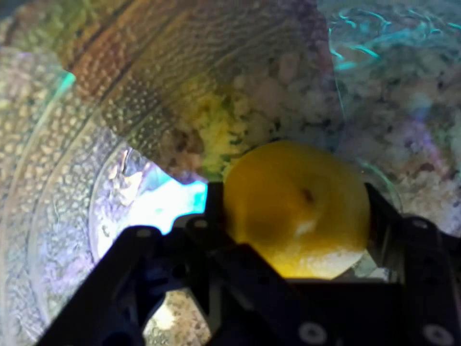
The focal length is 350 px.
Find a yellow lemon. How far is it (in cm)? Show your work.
Pixel: (290, 168)
Edge pixels: (224, 207), (369, 211)
Size in pixels = √((369 - 224)² + (211 - 207)²) = 145 px
True size ≈ 5.8 cm
Depth = focal length × true size / size in pixels = 350 × 5.8 / 145 = 14.0 cm
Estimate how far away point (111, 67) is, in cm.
10.7
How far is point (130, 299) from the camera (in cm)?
9.0
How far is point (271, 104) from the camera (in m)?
0.177
